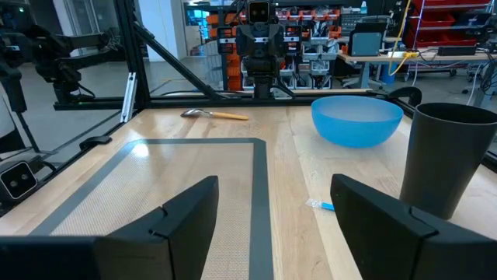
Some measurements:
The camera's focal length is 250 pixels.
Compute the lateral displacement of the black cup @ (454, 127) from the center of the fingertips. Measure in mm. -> Right 195 millimeters
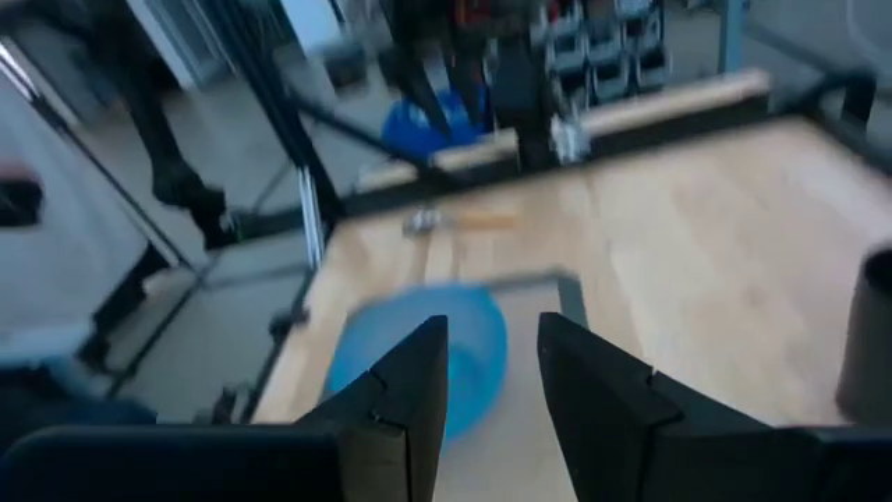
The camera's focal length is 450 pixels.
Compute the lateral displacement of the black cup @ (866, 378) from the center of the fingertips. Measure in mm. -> Right 259 millimeters
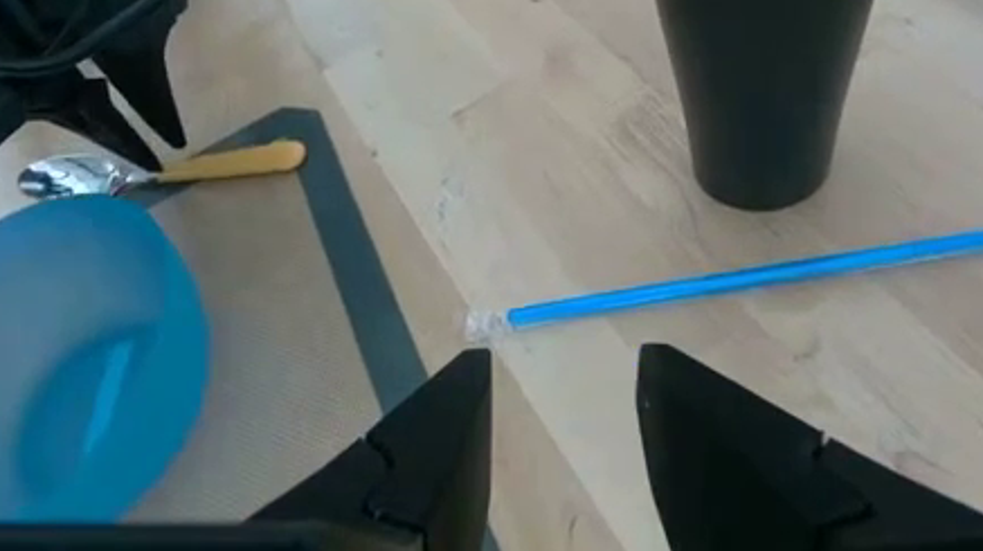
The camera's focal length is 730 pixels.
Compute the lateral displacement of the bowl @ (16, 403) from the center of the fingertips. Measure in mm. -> Left 243 millimeters
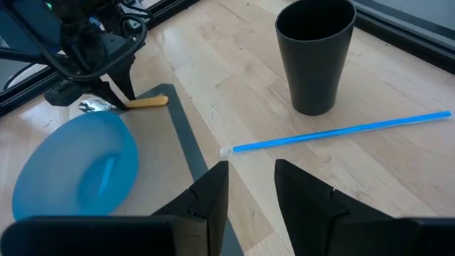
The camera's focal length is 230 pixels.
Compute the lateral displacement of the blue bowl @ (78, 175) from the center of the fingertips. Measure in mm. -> Left 253 millimeters
